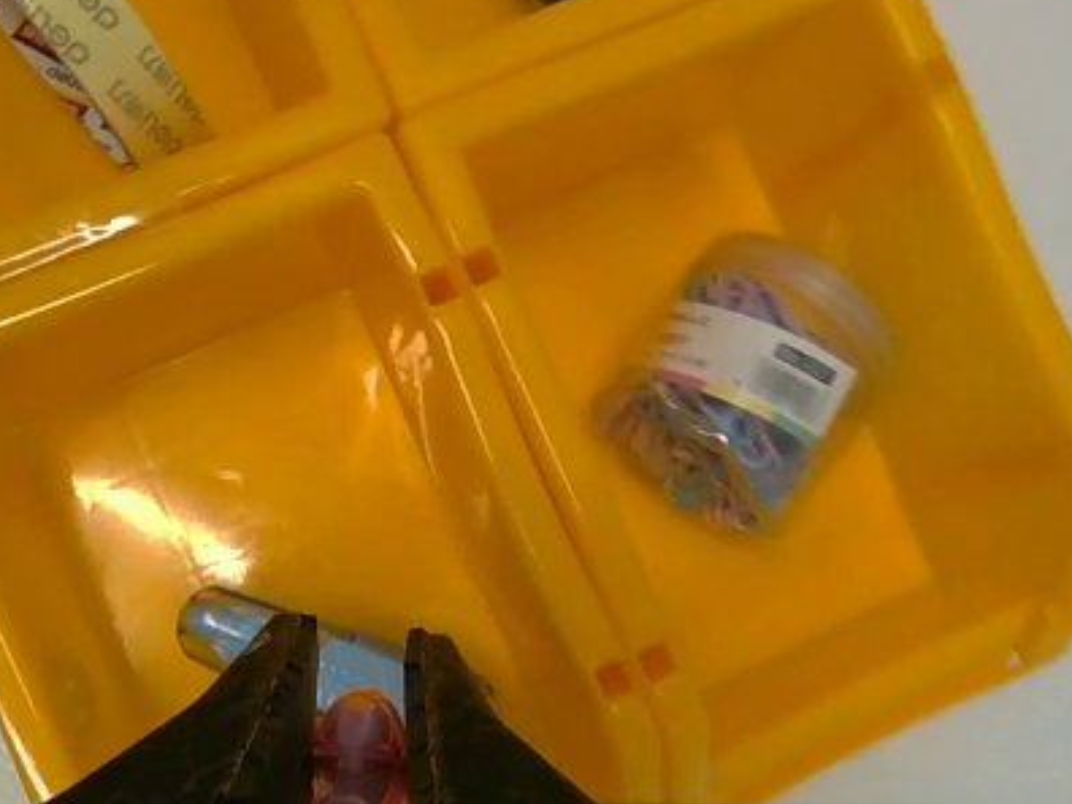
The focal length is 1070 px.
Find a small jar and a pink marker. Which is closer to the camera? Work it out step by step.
Small jar: pixel (772, 347), depth ≈ 24.6 cm
Pink marker: pixel (358, 740), depth ≈ 13.9 cm
Comparison: 13.9 < 24.6
Answer: pink marker
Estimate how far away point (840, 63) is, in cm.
24.3
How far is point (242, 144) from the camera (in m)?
0.216
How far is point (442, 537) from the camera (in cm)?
29.0
